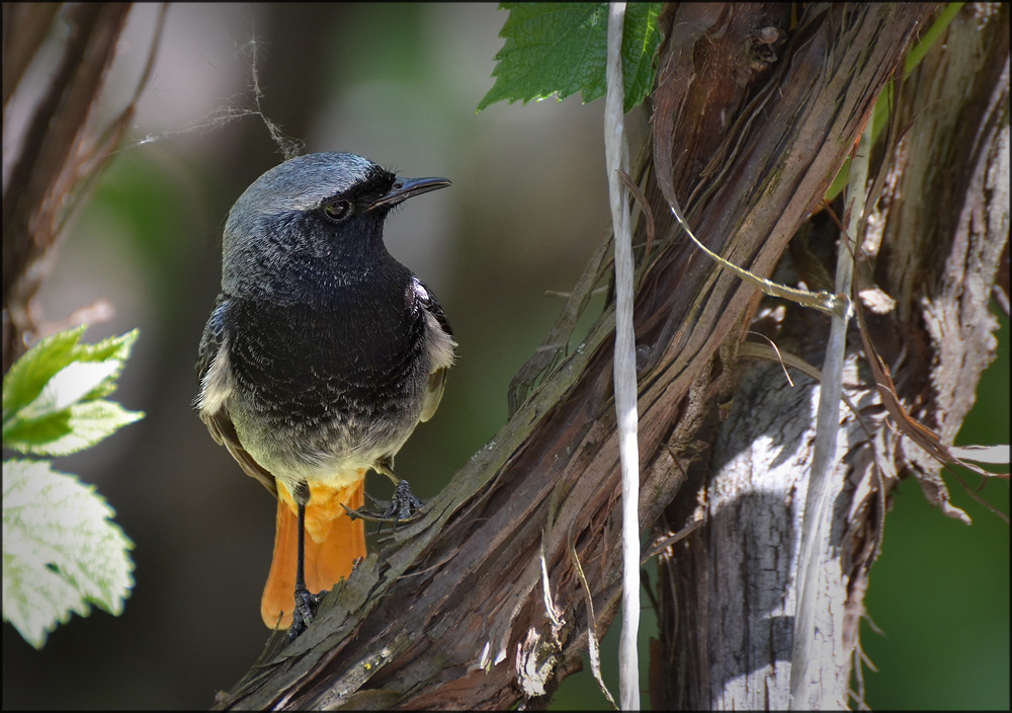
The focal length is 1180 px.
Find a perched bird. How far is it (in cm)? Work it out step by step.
Pixel: (318, 360)
Edge pixels: (302, 627), (330, 153)
Span in the image = sqrt((330 - 302)**2 + (627 - 153)**2) = 475 px
Physical span ~ 11.8 cm
Distance from the camera = focal length * physical span / span in the image = 1180 * 11.8 / 475 = 29.3 cm
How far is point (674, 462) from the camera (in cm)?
27.2
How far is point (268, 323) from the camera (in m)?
0.284
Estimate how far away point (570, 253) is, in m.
0.399
